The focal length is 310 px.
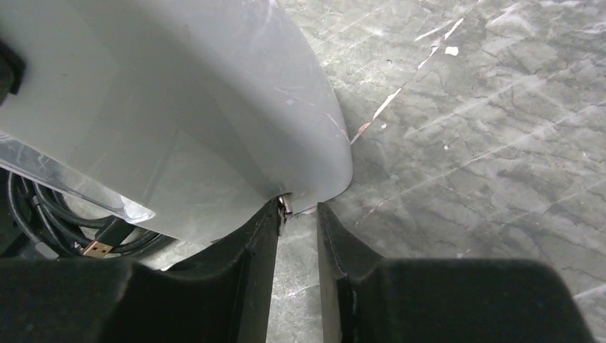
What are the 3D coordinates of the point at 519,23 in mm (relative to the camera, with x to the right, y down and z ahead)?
(121, -84, 176)

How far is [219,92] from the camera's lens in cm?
8.4

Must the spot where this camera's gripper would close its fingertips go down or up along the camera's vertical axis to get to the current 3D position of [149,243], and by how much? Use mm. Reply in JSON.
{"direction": "down", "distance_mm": 29}

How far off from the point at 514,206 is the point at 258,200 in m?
0.127

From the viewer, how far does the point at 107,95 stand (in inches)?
2.89

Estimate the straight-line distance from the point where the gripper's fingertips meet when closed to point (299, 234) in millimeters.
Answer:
37

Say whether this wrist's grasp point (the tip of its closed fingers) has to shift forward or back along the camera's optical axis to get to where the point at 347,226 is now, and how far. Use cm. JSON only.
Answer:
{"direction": "forward", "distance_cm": 2.6}

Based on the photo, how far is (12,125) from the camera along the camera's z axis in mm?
71

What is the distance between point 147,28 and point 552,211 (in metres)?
0.183

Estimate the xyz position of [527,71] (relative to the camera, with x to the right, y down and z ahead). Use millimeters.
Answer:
(121, -54, 169)

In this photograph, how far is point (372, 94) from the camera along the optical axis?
7.48 inches

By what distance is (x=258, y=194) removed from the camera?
13.3cm

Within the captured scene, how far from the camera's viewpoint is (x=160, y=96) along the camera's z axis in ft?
0.259

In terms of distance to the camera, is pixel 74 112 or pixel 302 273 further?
pixel 302 273

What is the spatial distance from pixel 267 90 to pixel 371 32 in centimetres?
13.6

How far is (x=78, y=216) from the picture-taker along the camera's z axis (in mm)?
228

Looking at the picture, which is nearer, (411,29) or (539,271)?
(539,271)

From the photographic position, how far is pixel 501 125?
166 millimetres

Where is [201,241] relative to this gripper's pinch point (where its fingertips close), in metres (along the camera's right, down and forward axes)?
(-0.048, 0.017, 0.004)

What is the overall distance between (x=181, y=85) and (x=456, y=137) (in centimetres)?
14.6

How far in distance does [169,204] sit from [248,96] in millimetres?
58

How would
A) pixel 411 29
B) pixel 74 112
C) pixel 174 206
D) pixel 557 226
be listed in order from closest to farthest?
pixel 74 112 → pixel 174 206 → pixel 557 226 → pixel 411 29

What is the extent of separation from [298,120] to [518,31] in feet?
0.508

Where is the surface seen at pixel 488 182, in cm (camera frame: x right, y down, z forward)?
(9.4, 0.6, 16.1)

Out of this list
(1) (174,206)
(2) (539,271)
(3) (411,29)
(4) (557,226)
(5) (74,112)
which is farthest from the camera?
(3) (411,29)

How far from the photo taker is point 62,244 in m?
0.222

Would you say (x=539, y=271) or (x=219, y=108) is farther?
(x=219, y=108)
